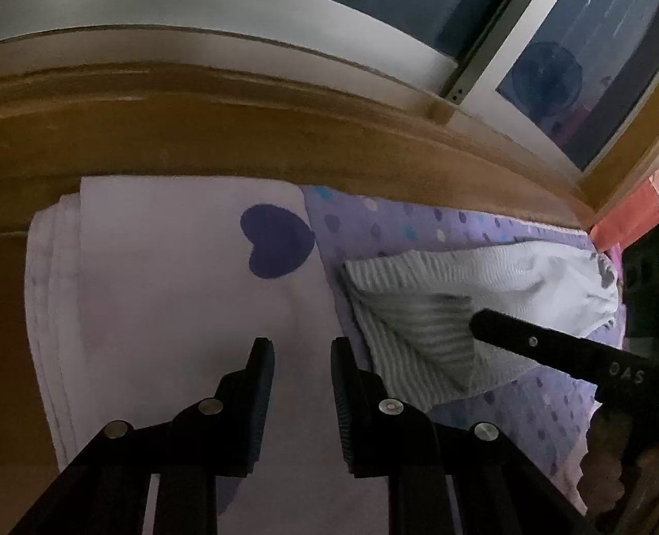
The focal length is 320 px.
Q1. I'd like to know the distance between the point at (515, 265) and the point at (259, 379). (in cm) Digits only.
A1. 30.5

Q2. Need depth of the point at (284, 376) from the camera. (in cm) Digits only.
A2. 12.6

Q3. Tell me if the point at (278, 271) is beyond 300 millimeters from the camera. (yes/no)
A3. No

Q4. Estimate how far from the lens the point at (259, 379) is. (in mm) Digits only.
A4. 89

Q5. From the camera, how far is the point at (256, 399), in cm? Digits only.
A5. 8.2

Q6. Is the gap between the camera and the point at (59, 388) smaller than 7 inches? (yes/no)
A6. Yes

